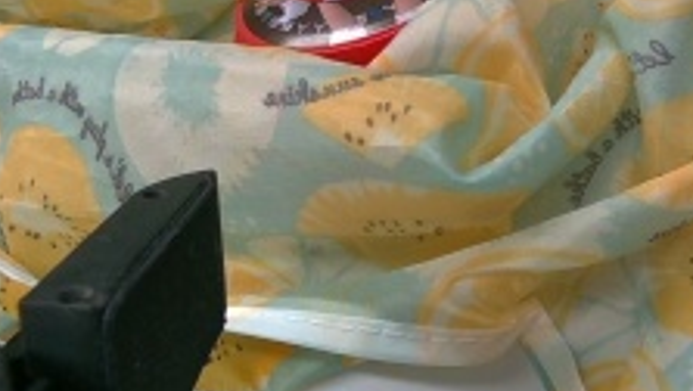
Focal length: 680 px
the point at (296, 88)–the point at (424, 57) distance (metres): 0.026
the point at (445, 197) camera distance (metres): 0.124
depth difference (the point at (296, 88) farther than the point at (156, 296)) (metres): 0.054
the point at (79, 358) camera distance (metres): 0.068
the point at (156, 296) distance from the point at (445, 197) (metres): 0.062
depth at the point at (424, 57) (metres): 0.135
